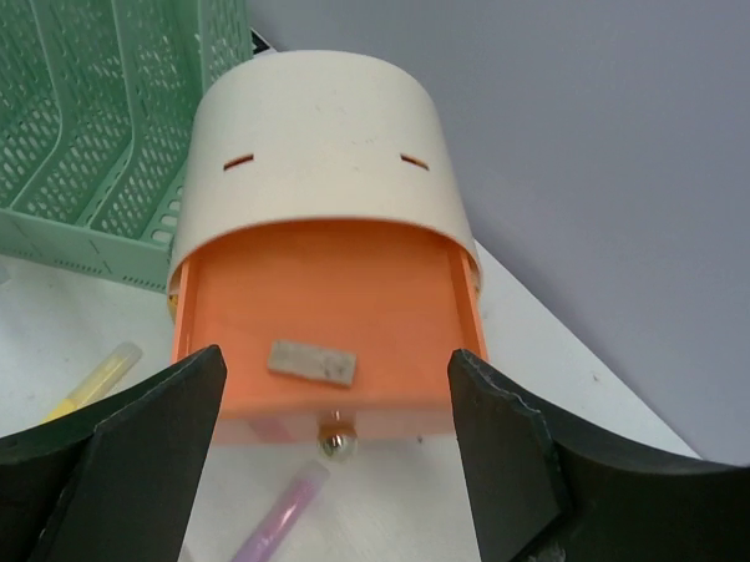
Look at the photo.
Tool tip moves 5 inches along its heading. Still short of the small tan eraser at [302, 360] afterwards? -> No.
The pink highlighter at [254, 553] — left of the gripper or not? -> Yes.
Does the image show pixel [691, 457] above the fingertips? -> No.
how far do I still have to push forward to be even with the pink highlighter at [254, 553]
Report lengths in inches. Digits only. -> 0.5
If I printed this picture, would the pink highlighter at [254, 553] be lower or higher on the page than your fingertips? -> Lower.
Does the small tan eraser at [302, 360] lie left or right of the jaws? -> left
